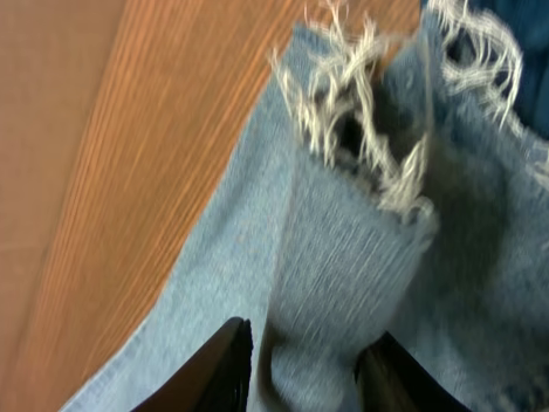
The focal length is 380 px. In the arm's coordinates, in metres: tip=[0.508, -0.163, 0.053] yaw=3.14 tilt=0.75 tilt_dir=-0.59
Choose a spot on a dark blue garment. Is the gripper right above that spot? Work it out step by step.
Dark blue garment: pixel (547, 15)
Where the gripper would land: (401, 287)
Error right in the image ≈ 0.047 m
Error up in the image ≈ 0.081 m
Image right, in the arm's axes = (cos(yaw), sin(yaw)) = (cos(3.14), sin(3.14)) = (-1.000, 0.002)
Image up, in the arm's axes = (-sin(yaw), cos(yaw)) = (-0.002, -1.000)
Move = error right × image right + error up × image up = 0.047 × (-1.000, 0.002) + 0.081 × (-0.002, -1.000) = (-0.047, -0.081) m
New position = tip + move = (0.508, -0.163) + (-0.047, -0.081) = (0.461, -0.244) m
Length of the move = √((-0.047)² + (-0.081)²) = 0.094 m
Lined up (within 0.02 m)? 0.094 ≥ 0.02, so no
